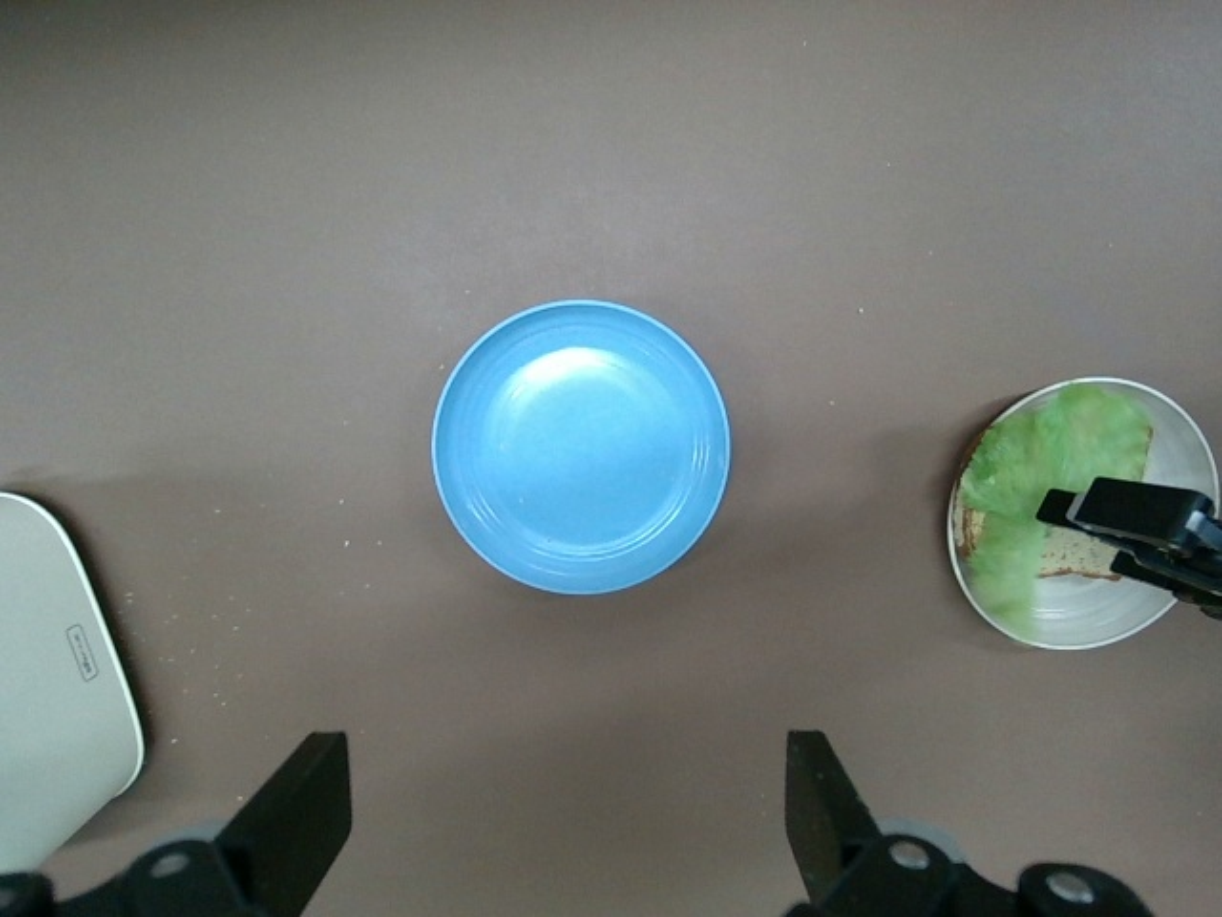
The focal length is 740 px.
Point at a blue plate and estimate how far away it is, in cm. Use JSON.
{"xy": [583, 425], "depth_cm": 50.8}
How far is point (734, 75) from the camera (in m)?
0.48
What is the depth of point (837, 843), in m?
0.11
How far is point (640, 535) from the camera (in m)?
0.52
